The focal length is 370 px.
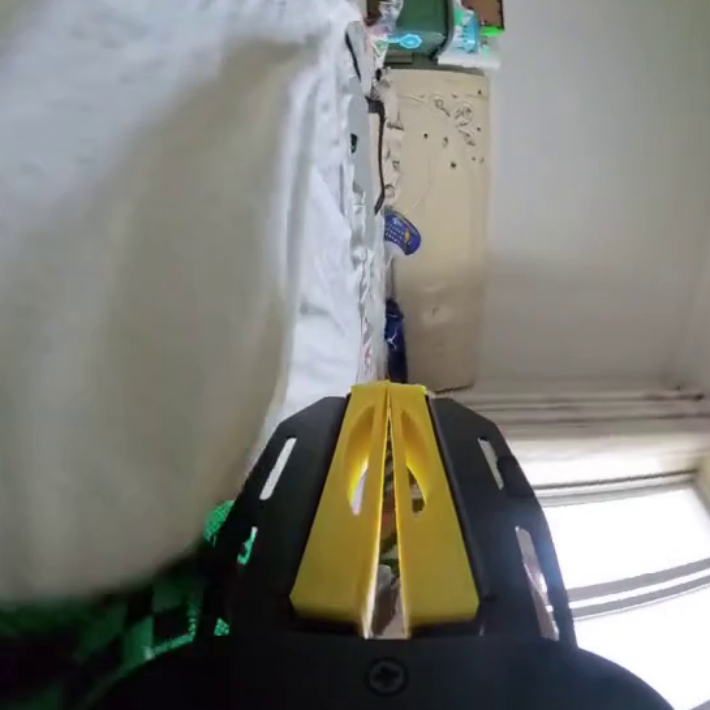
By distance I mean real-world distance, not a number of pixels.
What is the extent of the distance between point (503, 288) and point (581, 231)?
88.6cm

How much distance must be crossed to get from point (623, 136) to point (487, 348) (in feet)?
7.709

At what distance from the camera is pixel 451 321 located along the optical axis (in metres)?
3.203

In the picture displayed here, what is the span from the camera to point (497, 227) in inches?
113.22

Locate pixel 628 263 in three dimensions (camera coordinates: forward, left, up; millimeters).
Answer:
(2746, -2463, 913)

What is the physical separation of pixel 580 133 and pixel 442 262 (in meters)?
1.686

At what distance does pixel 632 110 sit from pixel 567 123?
2.275 ft

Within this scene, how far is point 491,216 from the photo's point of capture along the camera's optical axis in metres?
2.852

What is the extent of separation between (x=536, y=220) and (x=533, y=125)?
0.817m

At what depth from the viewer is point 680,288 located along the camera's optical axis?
270.7 centimetres

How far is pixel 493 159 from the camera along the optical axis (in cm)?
267.8

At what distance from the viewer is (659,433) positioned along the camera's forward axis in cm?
238.8

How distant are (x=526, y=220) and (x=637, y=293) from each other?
1315mm

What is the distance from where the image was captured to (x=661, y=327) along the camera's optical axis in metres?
2.874

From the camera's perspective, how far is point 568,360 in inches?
125.13

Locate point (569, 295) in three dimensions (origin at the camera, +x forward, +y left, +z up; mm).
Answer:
(2964, -1925, 590)

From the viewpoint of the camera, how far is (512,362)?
10.800 ft

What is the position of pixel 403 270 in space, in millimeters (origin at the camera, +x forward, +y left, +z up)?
(3029, -392, 714)
